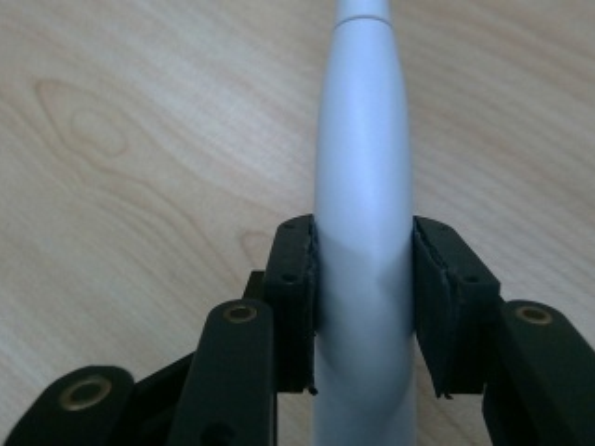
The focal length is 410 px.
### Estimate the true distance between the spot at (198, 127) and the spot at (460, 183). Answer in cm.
Straight line: 9.3 cm.

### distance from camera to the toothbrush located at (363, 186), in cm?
Roughly 9.2 cm from the viewpoint.

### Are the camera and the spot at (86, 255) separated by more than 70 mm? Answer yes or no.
Yes.

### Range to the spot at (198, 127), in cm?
Close to 14.6 cm.

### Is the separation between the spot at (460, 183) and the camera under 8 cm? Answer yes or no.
No.

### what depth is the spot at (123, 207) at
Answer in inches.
Maybe 5.7 in.

